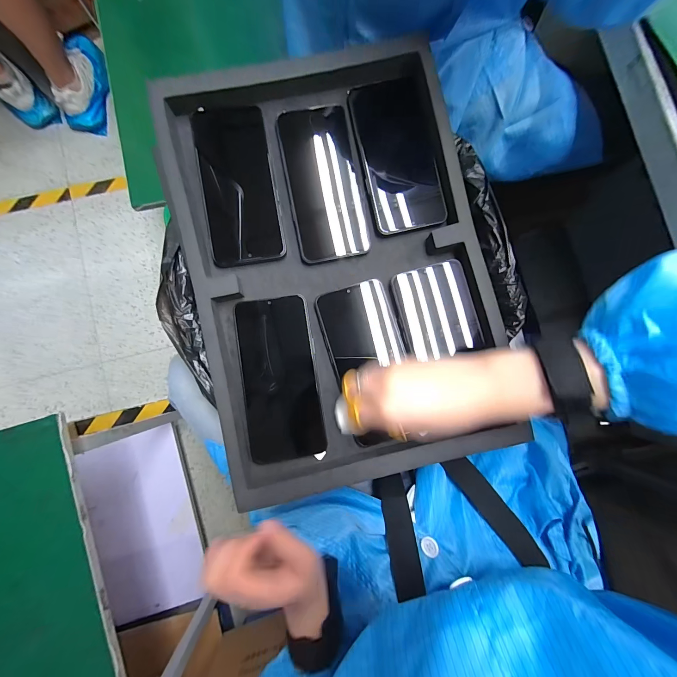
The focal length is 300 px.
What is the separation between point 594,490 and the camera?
83.5 centimetres

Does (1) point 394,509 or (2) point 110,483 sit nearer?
(1) point 394,509

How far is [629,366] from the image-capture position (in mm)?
179

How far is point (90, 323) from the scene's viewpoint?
3.227 ft

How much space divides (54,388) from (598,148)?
144.7 cm

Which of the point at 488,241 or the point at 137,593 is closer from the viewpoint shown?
the point at 488,241

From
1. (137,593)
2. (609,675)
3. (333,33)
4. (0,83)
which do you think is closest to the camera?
(609,675)

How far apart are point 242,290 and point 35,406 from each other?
1.094m

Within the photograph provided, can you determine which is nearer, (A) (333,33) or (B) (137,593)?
(A) (333,33)

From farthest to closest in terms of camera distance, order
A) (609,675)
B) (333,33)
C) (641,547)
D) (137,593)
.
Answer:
(137,593), (641,547), (333,33), (609,675)

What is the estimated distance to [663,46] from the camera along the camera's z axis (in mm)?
336

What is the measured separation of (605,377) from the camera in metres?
0.186

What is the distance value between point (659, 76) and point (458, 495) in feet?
1.732

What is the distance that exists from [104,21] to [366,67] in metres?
0.538

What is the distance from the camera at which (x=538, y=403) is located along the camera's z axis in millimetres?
204

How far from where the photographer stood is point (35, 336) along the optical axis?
3.150ft

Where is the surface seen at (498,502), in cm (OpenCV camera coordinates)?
(18.7, 19.1, 35.5)

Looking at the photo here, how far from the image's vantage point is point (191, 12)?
1.886ft

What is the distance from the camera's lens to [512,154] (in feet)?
1.581

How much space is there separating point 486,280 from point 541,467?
9.99 inches

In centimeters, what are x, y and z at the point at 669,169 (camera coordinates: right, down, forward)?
(37.6, -19.2, 34.6)

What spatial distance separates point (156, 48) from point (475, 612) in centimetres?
94.2

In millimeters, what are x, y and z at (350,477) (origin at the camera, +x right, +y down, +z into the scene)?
(12, 131, 286)
